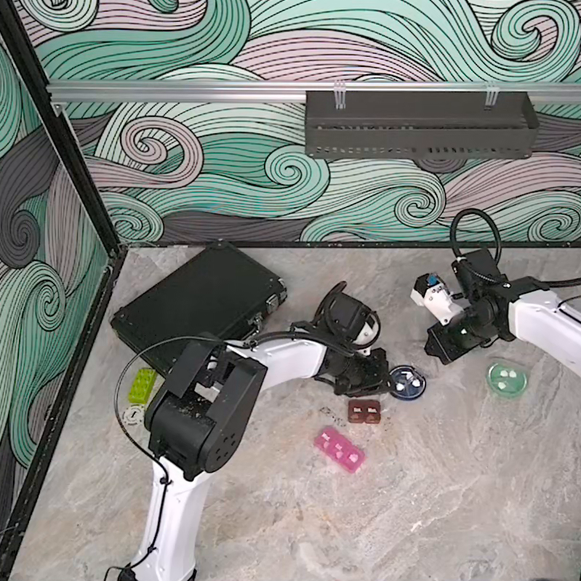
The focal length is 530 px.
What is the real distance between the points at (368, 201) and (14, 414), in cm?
80.3
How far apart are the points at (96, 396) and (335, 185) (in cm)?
63.9
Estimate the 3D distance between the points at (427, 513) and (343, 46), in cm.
79.5
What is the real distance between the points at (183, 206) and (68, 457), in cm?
55.7
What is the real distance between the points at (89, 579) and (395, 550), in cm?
46.1
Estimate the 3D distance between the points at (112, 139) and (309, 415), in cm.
68.0
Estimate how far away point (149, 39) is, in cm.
91.2
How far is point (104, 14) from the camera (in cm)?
88.7
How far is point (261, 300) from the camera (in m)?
1.054
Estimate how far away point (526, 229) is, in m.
1.253
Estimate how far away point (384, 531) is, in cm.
83.3
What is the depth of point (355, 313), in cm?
83.9
